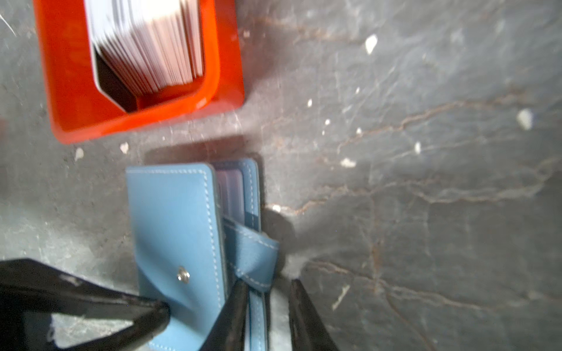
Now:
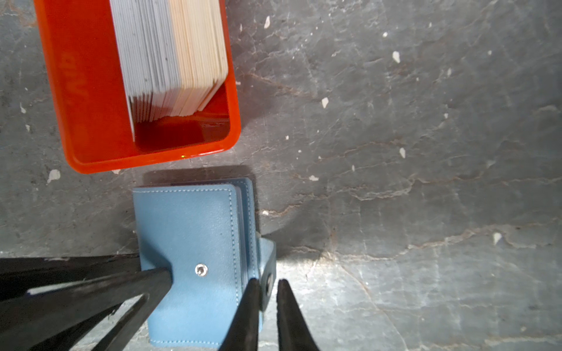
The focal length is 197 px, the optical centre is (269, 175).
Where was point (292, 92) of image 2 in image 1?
[319, 36]
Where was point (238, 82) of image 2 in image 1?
[246, 31]
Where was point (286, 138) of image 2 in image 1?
[308, 104]
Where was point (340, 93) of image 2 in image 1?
[399, 24]
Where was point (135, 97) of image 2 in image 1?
[102, 47]
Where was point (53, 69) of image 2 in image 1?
[41, 28]
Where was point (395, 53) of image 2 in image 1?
out of view
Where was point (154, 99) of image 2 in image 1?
[126, 49]
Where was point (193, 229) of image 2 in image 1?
[183, 220]
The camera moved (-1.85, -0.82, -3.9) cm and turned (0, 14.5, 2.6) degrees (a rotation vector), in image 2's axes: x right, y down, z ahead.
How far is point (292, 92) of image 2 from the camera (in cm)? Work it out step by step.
Same point in image 1: (319, 36)
Lens distortion: small, but non-square pixels can throw off triangulation
Estimated depth ≈ 13.1 cm
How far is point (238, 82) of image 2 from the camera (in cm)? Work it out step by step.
Same point in image 1: (246, 31)
Lens distortion: small, but non-square pixels can throw off triangulation
Estimated depth ≈ 13.3 cm
